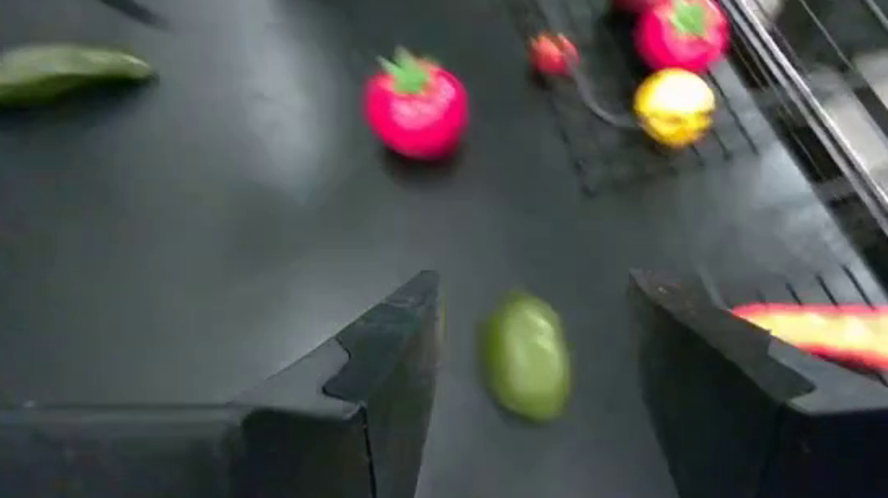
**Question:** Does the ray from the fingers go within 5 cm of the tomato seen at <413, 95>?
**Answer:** No

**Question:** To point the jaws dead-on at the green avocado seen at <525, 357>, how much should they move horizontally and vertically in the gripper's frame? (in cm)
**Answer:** 0.6 cm to the right, 13.3 cm down

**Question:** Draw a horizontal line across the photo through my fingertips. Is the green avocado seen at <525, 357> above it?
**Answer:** No

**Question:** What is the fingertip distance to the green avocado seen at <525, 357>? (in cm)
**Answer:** About 20.9 cm

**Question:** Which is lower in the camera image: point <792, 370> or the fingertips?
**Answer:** Point <792, 370>

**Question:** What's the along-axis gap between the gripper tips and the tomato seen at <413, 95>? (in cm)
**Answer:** About 27.0 cm

